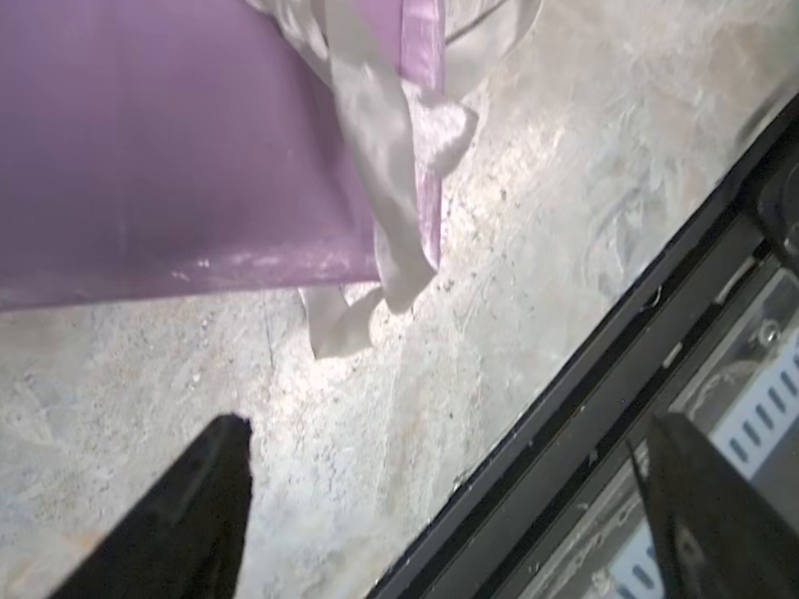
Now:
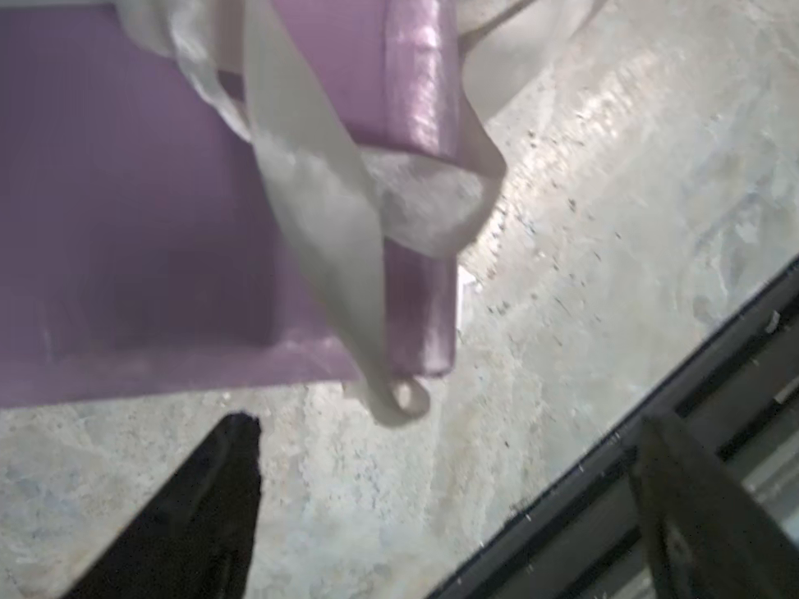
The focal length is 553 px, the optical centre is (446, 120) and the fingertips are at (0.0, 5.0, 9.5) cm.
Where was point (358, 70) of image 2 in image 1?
[384, 31]
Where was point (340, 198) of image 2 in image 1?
[385, 110]
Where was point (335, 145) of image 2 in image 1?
[383, 70]
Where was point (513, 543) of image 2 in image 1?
[456, 518]
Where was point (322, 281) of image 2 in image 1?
[372, 178]
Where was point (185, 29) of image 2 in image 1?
out of view
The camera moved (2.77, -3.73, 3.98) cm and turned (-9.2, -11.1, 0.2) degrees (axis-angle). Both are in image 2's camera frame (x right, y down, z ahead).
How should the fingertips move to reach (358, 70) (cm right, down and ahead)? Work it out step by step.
Match in image 1: (384, 31)
Lens distortion: small
Without the rotation = (384, 31) rotated by (9.2, 11.1, -0.2) degrees = (491, -63)
Parallax in x = 491 - 358 = 133 px
Pixels from centre = 491 - 446 = 45 px
Depth = (focal length * move right - pixels from centre * move ahead) / parallax = (553 * 2.77 - 45 * 3.98) / 133 = (1531.81 - 179.1) / 133 = 1352.71 / 133 = 10.2 cm
Right of the camera = (x - centre x) * depth / focal length = (358 - 446) * 10.2 / 553 = -1.6 cm
Down from the camera = (y - centre y) * depth / focal length = (70 - 120) * 10.2 / 553 = -0.9 cm
From the fingertips = (right, down, depth) - fingertips = (-1.6, -0.9, 10.2) - (0.0, 5.0, 9.5) = (-1.6, -5.9, 0.7) cm
If I closed now, would that point be between the fingertips? no
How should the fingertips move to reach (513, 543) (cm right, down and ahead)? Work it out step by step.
Match in image 1: (456, 518)
Lens distortion: small
Without the rotation = (456, 518) rotated by (9.2, 11.1, -0.2) degrees = (560, 403)
Parallax in y = 403 - 543 = -140 px
Pixels from centre = 403 - 120 = 283 px
Depth = (focal length * move down - pixels from centre * move ahead) / parallax = (553 * (-3.73) - 283 * 3.98) / (-140) = (-2062.69 - 1126.34) / (-140) = -3189.03 / (-140) = 22.8 cm
Right of the camera ≈ 2.8 cm
Down from the camera ≈ 16.4 cm
From the fingertips = (right, down, depth) - fingertips = (2.8, 16.4, 22.8) - (0.0, 5.0, 9.5) = (2.8, 11.4, 13.3) cm
If I closed now, would that point be between the fingertips? no
